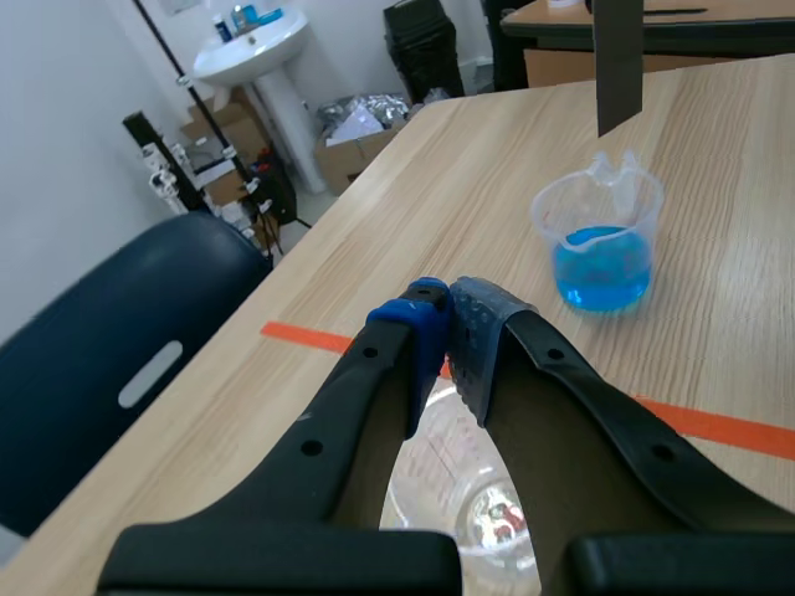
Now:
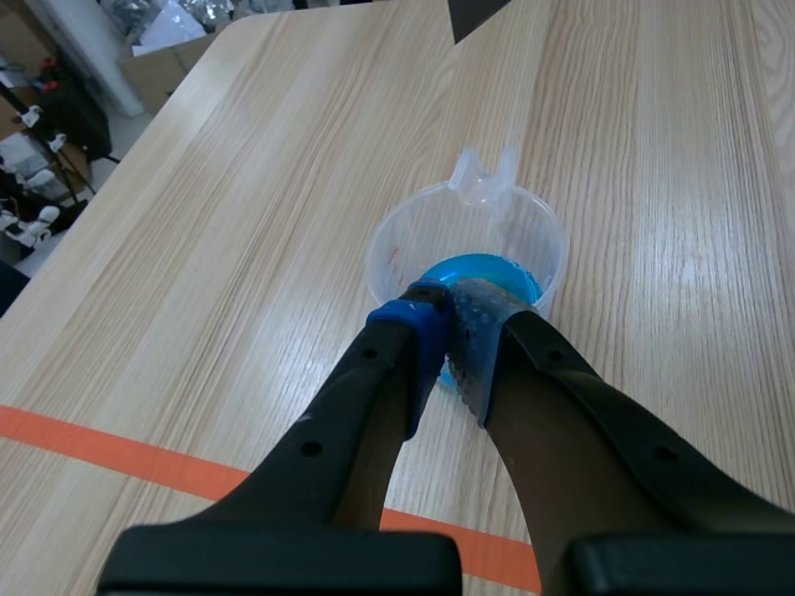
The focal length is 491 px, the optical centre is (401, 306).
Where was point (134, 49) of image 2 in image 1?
[327, 140]
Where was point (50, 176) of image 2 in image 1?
[252, 234]
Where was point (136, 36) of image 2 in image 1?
[329, 132]
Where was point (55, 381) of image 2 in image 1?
[303, 309]
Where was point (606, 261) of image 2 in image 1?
[707, 241]
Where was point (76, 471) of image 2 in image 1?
[318, 354]
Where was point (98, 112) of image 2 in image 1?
[291, 189]
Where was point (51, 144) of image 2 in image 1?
[261, 207]
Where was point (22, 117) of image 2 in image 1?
[247, 186]
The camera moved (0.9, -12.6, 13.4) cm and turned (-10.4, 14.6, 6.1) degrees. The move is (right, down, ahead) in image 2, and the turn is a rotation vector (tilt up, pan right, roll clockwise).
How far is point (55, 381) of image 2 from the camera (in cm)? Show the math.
Match in image 1: (303, 309)
Lens distortion: small
With the camera's turn undone = (303, 309) rotated by (10.4, -14.6, -6.1) degrees = (156, 234)
Disparity in y = 234 - 381 = -147 px
Pixels from centre = 234 - 306 = -72 px
Depth = (focal length * move down - pixels from centre * move ahead) / disparity = (491 * (-12.6) - (-72) * 13.4) / (-147) = (-6186.6 - (-964.8)) / (-147) = -5221.8 / (-147) = 35.5 cm
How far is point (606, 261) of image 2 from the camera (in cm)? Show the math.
Match in image 1: (707, 241)
Lens distortion: small
With the camera's turn undone = (707, 241) rotated by (10.4, -14.6, -6.1) degrees = (551, 135)
Disparity in y = 135 - 261 = -126 px
Pixels from centre = 135 - 306 = -171 px
Depth = (focal length * move down - pixels from centre * move ahead) / disparity = (491 * (-12.6) - (-171) * 13.4) / (-126) = (-6186.6 - (-2291.4)) / (-126) = -3895.2 / (-126) = 30.9 cm
